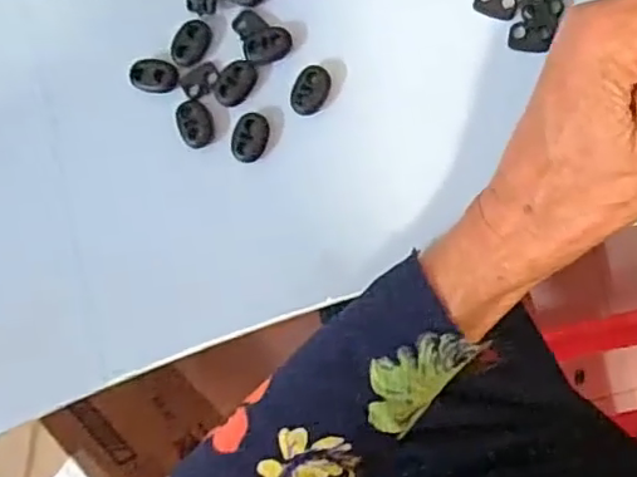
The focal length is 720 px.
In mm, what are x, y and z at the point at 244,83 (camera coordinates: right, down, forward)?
(-30, -70, 330)

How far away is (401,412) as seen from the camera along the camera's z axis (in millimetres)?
281

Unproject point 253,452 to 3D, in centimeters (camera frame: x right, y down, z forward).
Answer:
(-2.2, 8.2, 29.4)

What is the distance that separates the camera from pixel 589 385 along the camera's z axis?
928mm

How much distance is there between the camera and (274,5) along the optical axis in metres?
0.33

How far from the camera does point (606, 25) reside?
215mm

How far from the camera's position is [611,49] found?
0.700ft

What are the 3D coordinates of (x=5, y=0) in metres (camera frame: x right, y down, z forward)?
(-0.142, -0.113, 0.365)

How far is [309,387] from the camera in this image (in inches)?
11.41

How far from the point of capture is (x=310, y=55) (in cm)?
32.2

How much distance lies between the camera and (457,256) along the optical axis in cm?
25.8

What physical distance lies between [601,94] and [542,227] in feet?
0.16

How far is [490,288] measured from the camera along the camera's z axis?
0.830 feet
